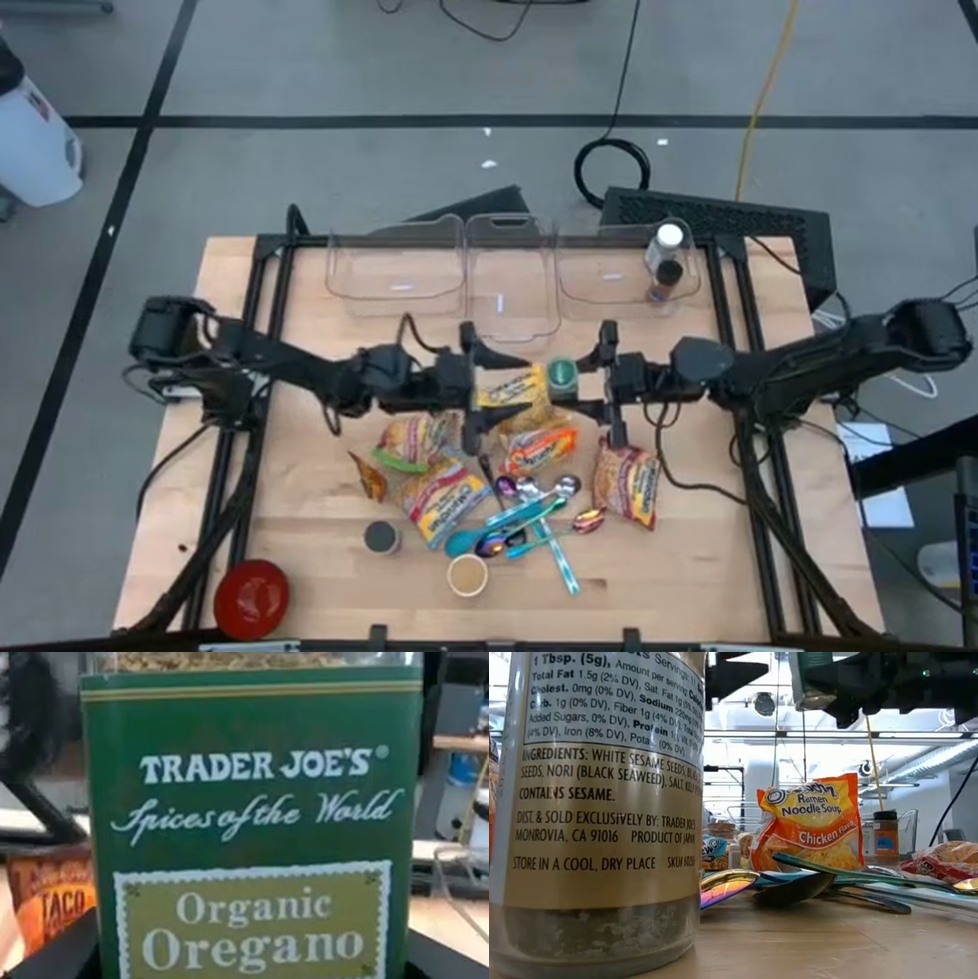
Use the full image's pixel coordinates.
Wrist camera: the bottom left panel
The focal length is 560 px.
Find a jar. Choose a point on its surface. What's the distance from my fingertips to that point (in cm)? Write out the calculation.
Where the fingertips would meet: pixel (231, 928), depth ~ 10.9 cm
Jar: pixel (253, 865), depth ~ 7.2 cm
Forward = object depth - fingertip depth = 7.2 - 10.9 = -3.7 cm
Right of the fingertips ~ -0.1 cm
Down from the fingertips ~ -1.4 cm
Straight-line distance = sqrt(forward**2 + right**2 + down**2) = sqrt((-3.7)**2 + (-0.1)**2 + (-1.4)**2) = 4.0 cm
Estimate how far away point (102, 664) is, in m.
0.07
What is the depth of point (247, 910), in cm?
7.3
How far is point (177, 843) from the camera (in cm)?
7.1
